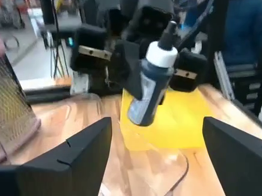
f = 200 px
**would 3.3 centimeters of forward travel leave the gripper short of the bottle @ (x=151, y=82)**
yes

